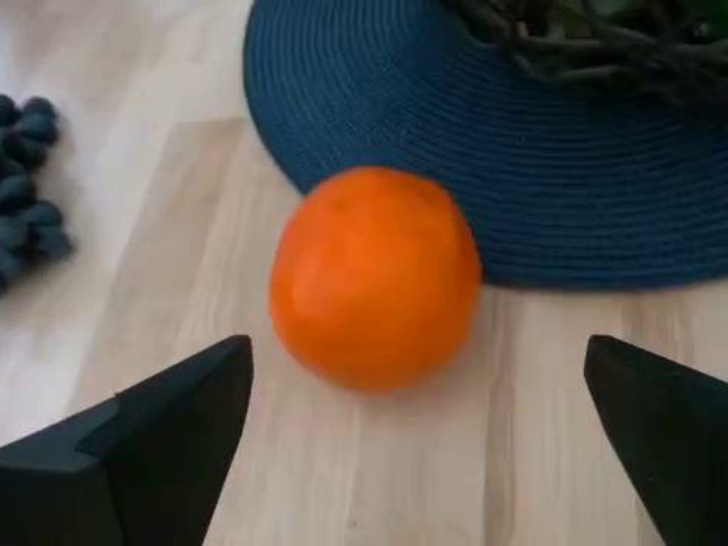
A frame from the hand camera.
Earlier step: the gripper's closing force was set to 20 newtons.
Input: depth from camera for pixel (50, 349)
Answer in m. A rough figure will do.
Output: Around 0.25m
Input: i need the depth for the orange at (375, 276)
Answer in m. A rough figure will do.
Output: Around 0.15m
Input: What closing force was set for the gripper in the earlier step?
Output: The closing force was set to 20 newtons.
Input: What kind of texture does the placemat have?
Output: It has a woven, ridged texture that runs in curved rings.
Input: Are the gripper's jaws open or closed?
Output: Open
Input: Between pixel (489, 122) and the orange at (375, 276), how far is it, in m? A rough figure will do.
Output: Around 0.13m
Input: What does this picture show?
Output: A round orange fruit sits on a light wooden surface between two dark gripper jaws, with a round blue placemat behind it and a cluster of dark, rounded lumps at the left.
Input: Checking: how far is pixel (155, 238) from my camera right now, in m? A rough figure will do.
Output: Around 0.26m
